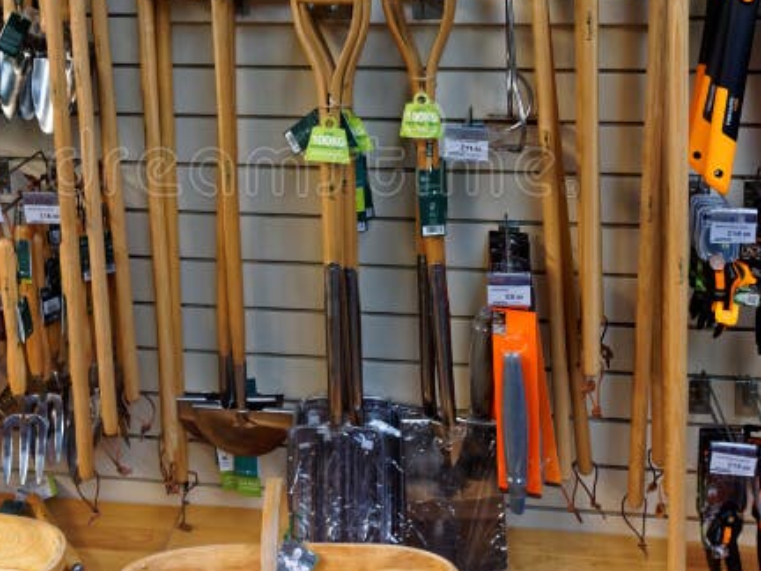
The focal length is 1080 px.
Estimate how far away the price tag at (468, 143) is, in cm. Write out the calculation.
Endpoints: (440, 143), (489, 143)
Real span ≈ 11.0 cm
Apparent span = 489 − 440 = 49 px
Distance = focal length × real span / apparent span = 1080 × 11.0 / 49 = 242.4 cm
